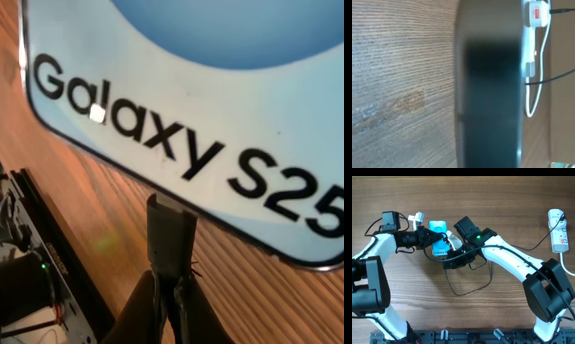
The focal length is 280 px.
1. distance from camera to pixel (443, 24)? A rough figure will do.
Close to 0.30 meters.
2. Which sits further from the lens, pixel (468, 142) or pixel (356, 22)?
It would be pixel (356, 22).
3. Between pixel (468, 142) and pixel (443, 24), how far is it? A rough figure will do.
About 0.26 meters.
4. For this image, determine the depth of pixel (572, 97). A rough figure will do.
Roughly 0.93 meters from the viewpoint.
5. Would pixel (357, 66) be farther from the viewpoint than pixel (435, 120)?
No
